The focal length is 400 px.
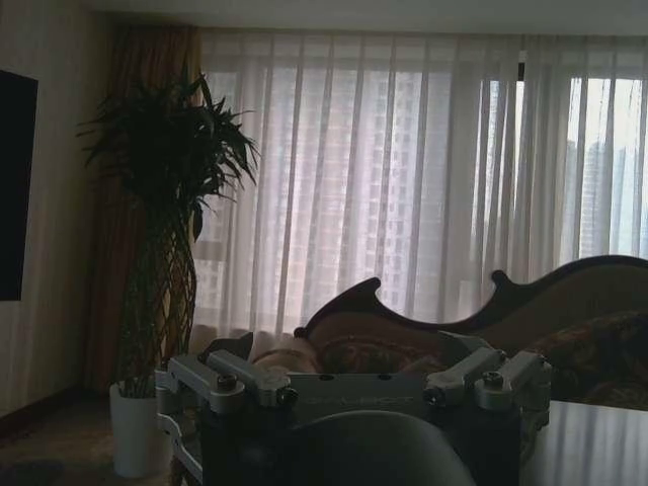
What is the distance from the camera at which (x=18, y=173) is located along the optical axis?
1643 millimetres

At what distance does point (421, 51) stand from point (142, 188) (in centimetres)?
179.9

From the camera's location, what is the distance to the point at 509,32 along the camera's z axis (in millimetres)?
2204

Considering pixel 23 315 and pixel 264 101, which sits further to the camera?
pixel 264 101

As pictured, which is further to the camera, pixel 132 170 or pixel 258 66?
pixel 258 66

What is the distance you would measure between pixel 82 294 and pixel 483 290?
236.9cm

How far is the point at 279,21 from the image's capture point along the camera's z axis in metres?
2.260

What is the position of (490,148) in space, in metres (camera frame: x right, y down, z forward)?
(0.987, -0.595, 2.357)

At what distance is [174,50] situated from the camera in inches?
94.28

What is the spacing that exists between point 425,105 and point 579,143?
92.7 centimetres

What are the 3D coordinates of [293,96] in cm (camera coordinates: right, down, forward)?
(-19.5, -94.3, 247.0)

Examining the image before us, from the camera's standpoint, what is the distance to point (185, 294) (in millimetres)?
1851

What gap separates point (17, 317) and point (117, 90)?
1.345 m

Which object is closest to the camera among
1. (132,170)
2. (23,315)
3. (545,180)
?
(132,170)

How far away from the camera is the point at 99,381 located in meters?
2.331

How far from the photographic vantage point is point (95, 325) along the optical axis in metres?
2.340

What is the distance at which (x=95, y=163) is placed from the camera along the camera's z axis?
230.6cm

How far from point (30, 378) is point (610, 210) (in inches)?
130.47

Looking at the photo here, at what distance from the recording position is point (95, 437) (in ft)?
6.371

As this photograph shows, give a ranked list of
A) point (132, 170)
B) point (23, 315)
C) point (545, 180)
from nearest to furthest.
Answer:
point (132, 170) < point (23, 315) < point (545, 180)

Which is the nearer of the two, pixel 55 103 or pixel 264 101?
pixel 55 103

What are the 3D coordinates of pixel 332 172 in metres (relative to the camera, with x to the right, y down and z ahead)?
(0.049, -0.462, 2.433)

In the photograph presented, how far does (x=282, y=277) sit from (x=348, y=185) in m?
0.689
